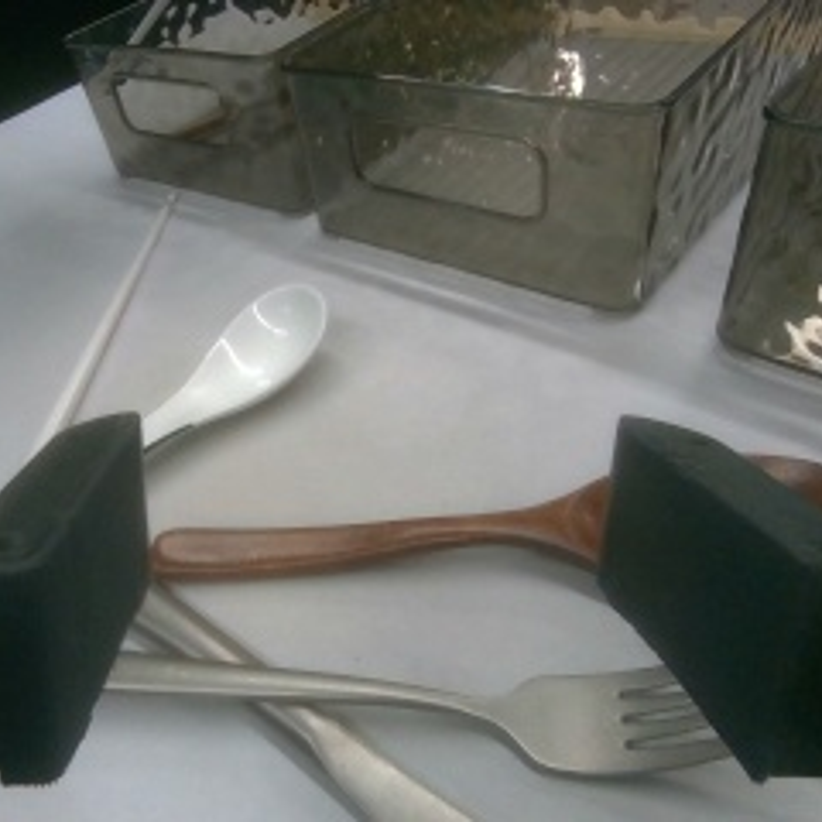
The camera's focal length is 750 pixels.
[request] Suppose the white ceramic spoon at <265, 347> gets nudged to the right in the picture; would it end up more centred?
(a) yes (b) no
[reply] a
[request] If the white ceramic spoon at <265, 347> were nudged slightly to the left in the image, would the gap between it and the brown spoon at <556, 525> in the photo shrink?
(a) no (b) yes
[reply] a
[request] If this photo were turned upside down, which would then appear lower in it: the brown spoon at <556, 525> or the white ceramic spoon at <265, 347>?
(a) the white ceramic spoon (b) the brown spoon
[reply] a
